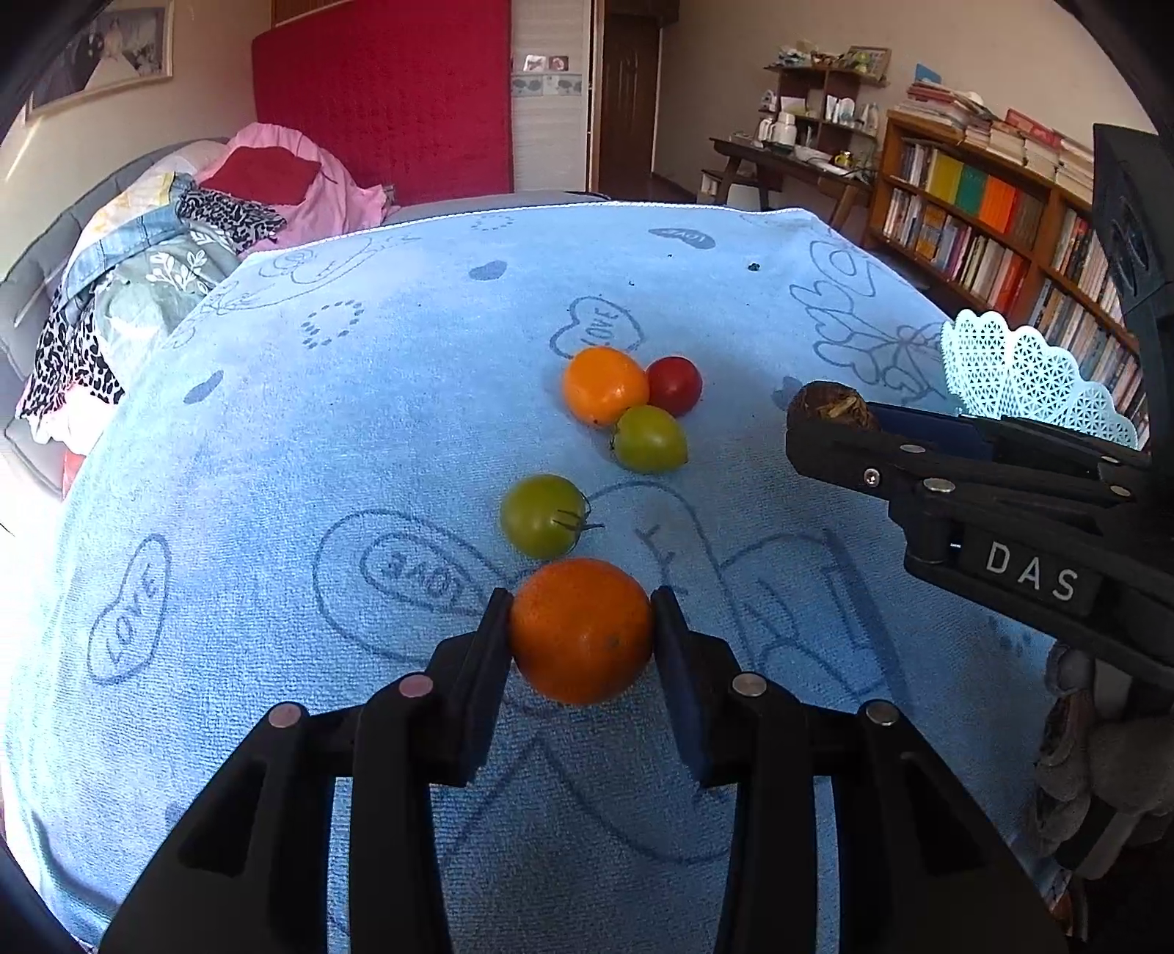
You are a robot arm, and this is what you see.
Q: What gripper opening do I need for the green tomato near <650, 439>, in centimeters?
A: approximately 3.0 centimeters
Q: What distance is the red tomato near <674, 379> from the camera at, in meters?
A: approximately 0.204 meters
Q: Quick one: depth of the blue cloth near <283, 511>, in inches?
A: approximately 6.5 inches
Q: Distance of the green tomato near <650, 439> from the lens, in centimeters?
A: approximately 17.7 centimeters
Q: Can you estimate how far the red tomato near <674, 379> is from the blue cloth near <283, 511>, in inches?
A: approximately 7.4 inches
